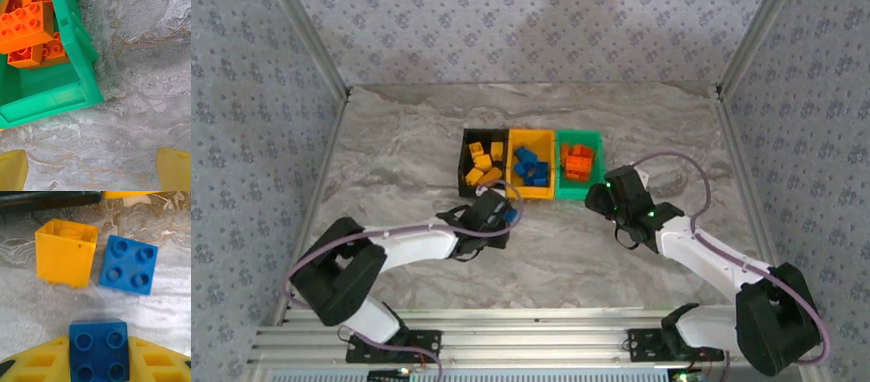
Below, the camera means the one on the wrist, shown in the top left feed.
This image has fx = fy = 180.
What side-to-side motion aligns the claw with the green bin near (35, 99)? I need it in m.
Left by 0.052 metres.
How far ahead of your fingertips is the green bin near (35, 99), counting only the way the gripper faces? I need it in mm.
79 millimetres.
